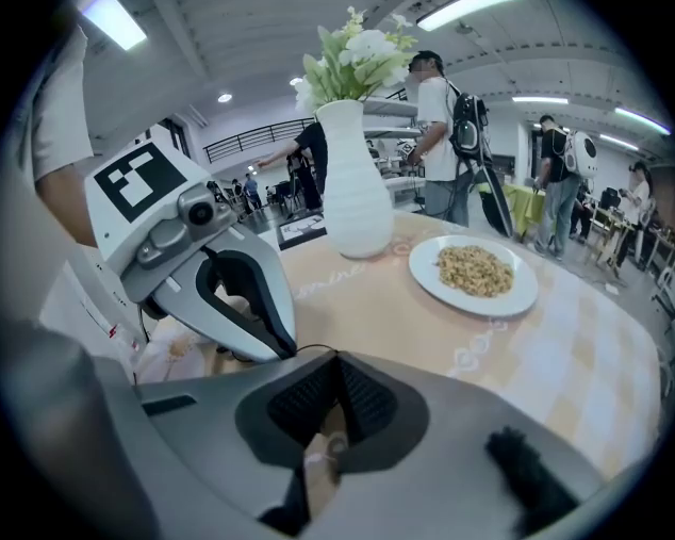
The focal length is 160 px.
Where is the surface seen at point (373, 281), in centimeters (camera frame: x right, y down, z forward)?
(4.2, 1.4, 18.4)

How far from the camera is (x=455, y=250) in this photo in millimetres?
174

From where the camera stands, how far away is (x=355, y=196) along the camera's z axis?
0.180m

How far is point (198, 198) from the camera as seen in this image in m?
0.084

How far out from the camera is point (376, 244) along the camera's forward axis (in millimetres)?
211

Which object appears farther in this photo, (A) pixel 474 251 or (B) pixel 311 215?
(B) pixel 311 215

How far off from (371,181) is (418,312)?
0.511 feet

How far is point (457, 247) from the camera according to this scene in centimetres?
18.2

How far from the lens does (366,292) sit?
0.562 feet

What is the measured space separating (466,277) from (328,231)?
0.186 m

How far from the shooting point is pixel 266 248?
0.431 feet

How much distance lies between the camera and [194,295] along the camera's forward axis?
0.087 m

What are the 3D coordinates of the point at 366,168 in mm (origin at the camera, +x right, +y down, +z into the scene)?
(35, -122, 173)

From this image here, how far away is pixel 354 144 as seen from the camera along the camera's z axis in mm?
161

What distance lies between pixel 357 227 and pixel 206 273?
163 millimetres

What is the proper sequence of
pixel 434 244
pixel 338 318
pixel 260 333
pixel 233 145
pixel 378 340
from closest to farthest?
pixel 260 333
pixel 378 340
pixel 338 318
pixel 434 244
pixel 233 145

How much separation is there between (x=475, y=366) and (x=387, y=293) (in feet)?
0.339

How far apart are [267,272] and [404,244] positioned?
206 mm

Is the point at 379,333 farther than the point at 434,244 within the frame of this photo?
No

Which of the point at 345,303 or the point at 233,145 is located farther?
the point at 233,145

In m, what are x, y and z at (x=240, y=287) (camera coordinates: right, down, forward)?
(-0.092, 0.016, 0.137)

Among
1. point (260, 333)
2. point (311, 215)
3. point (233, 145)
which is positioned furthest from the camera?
point (233, 145)

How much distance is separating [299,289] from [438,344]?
16.3 centimetres
